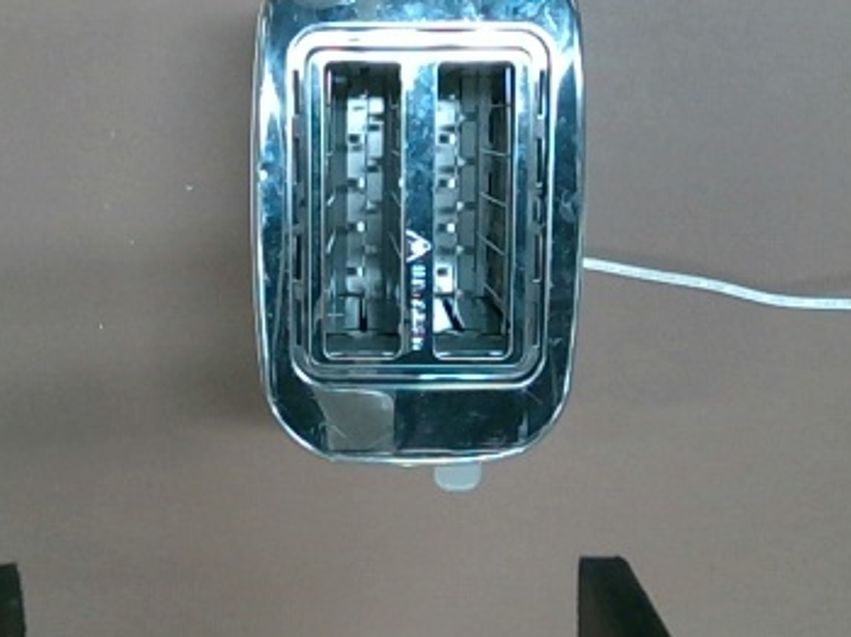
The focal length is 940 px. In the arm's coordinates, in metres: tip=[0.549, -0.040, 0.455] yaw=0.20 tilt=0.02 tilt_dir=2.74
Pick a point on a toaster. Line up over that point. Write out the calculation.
Toaster: pixel (414, 232)
Spot straight below the gripper: (346, 286)
Error right in the image ≈ 0.033 m
Error up in the image ≈ 0.031 m
Image right, in the arm's axes = (cos(yaw), sin(yaw)) = (cos(0.20), sin(0.20)) = (0.980, 0.199)
Image up, in the arm's axes = (-sin(yaw), cos(yaw)) = (-0.199, 0.980)
Move = error right × image right + error up × image up = 0.033 × (0.980, 0.199) + 0.031 × (-0.199, 0.980) = (0.026, 0.037) m
New position = tip + move = (0.549, -0.040) + (0.026, 0.037) = (0.575, -0.003) m
Length of the move = √(0.026² + 0.037²) = 0.045 m
Lined up to begin with (within 0.02 m)? 0.045 ≥ 0.02, so no
